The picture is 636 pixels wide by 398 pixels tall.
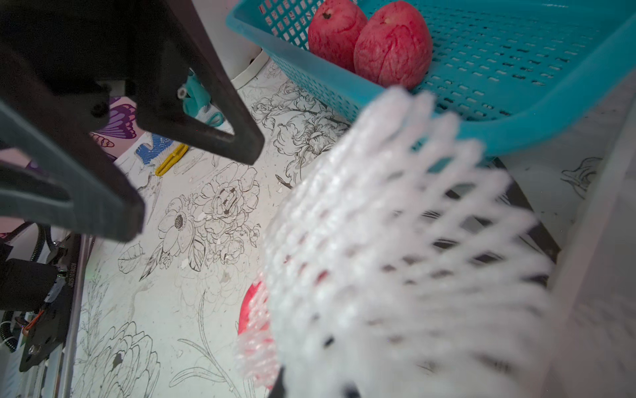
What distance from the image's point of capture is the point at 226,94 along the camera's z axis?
0.100m

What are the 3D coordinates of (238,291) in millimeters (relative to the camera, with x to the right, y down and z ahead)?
(-73, 88, 221)

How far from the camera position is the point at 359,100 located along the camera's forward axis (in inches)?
4.63

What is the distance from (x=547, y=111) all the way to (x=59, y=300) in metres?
0.548

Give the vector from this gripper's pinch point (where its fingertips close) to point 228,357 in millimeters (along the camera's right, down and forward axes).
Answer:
(-74, 81, 100)

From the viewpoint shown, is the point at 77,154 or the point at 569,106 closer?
the point at 77,154

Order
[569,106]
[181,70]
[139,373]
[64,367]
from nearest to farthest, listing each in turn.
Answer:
[569,106], [181,70], [139,373], [64,367]

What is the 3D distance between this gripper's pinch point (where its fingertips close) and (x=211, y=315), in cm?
17.2

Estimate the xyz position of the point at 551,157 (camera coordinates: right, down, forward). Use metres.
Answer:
(0.173, -0.026, 0.162)

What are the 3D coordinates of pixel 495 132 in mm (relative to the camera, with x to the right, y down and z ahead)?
(68, -22, 83)

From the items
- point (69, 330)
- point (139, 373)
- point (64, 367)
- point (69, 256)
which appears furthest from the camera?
point (69, 256)

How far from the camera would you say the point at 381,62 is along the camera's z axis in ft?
0.670

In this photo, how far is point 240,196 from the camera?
0.280m

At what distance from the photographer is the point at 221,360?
196mm

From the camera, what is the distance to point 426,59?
20.9 cm

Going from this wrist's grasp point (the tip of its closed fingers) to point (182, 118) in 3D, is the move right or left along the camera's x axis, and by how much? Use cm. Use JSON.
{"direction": "left", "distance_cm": 7.4}

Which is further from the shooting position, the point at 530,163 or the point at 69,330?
the point at 69,330

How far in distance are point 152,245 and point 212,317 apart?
161 mm

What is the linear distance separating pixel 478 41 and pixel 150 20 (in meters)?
0.287

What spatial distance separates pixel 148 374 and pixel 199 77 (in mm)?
270

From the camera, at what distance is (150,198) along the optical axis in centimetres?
36.7

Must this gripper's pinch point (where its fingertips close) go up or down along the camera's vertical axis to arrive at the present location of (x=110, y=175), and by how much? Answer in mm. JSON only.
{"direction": "up", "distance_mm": 55}

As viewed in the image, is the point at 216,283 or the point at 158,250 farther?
the point at 158,250

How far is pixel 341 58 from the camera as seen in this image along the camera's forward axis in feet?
0.824

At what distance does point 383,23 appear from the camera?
20.2 centimetres

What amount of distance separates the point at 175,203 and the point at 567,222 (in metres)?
0.411

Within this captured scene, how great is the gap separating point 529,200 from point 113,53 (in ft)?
0.846
